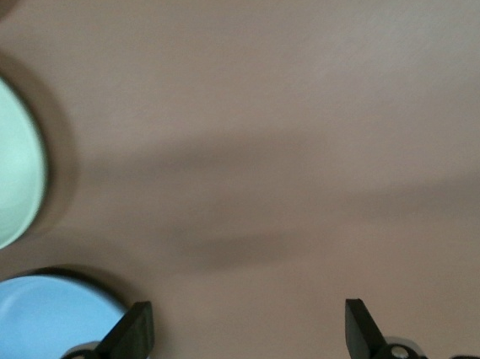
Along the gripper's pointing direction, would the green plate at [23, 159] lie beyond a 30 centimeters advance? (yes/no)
No
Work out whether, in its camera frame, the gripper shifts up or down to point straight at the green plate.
Up
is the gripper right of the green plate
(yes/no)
Yes
